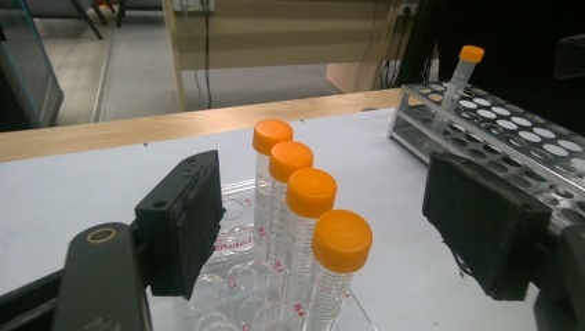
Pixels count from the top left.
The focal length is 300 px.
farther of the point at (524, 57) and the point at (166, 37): the point at (166, 37)
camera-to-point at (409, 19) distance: 1646 mm
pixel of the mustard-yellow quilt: not in frame
